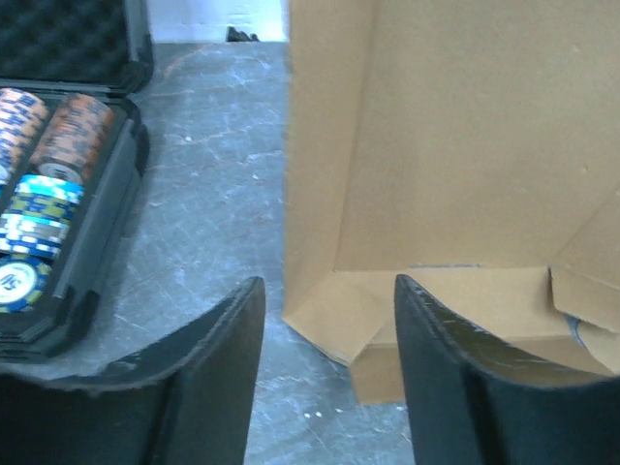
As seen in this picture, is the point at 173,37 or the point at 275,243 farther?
the point at 173,37

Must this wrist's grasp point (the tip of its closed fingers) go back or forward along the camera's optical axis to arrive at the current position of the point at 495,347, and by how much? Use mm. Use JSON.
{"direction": "back", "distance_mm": 67}

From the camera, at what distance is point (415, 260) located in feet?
1.031

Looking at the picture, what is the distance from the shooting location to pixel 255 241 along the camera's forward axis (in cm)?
34.4

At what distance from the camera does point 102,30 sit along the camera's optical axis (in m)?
0.353

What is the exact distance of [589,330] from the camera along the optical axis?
1.011ft

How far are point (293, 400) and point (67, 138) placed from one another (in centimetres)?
24.2

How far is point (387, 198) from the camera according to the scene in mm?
256

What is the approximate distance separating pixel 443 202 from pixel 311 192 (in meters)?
0.094

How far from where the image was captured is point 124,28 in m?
0.352

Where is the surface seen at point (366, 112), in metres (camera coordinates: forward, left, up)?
(0.207, -0.028, 0.060)

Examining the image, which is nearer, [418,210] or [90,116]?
[418,210]

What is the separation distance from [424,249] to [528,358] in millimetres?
232

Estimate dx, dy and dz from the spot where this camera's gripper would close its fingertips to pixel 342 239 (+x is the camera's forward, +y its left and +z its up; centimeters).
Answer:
(14.1, -1.6, 1.4)

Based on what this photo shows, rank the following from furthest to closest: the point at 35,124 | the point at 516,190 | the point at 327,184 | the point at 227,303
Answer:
the point at 35,124 > the point at 516,190 > the point at 327,184 > the point at 227,303

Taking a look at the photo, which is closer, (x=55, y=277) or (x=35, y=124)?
(x=55, y=277)

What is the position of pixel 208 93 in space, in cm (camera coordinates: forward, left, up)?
(43.8, 10.4, 14.3)

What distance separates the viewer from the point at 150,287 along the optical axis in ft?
1.052

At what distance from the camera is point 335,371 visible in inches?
11.40

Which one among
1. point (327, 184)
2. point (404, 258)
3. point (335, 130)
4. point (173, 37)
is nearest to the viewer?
point (335, 130)

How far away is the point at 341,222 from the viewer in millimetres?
271

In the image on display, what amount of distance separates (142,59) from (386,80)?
25.1 cm

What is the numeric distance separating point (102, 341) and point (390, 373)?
0.663 feet

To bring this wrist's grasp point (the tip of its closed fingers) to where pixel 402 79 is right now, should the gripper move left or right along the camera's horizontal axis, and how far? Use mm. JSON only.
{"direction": "right", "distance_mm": 37}

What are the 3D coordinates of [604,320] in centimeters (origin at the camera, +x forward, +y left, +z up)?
(31.1, -23.0, -6.9)

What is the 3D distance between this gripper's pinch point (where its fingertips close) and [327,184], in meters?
0.089

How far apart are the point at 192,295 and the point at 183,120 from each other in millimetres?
188
